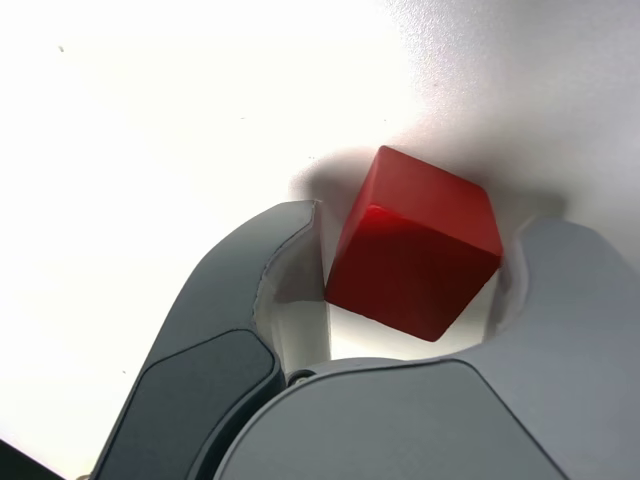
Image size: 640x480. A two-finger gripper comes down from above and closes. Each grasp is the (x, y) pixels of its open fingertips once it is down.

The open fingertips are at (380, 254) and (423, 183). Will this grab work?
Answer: No

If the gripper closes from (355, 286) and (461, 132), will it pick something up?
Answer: Yes

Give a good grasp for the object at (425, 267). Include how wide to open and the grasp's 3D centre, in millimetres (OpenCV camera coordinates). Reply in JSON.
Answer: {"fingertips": [[318, 248], [530, 225]], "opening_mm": 73, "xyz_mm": [35, -1, 137]}

